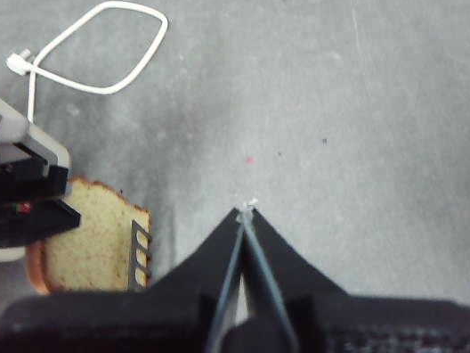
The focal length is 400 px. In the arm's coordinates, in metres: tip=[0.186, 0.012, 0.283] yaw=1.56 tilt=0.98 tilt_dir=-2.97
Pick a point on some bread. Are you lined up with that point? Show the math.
Bread: at (86, 257)
Where the gripper would land, going straight down: (328, 332)
Error right in the picture ~ -0.187 m
Error up in the picture ~ 0.049 m
Picture right, in the arm's axes = (cos(yaw), sin(yaw)) = (cos(1.56), sin(1.56)) = (0.011, 1.000)
Picture up, in the arm's axes = (-sin(yaw), cos(yaw)) = (-1.000, 0.011)
Move = error right * picture right + error up * picture up = -0.187 * (0.011, 1.000) + 0.049 * (-1.000, 0.011) = (-0.051, -0.186) m
Target = tip + move = (0.186, 0.012) + (-0.051, -0.186) = (0.135, -0.174) m
Distance to move = sqrt((-0.051)**2 + (-0.186)**2) = 0.193 m
Lined up (within 0.02 m)? 0.193 >= 0.02, so no
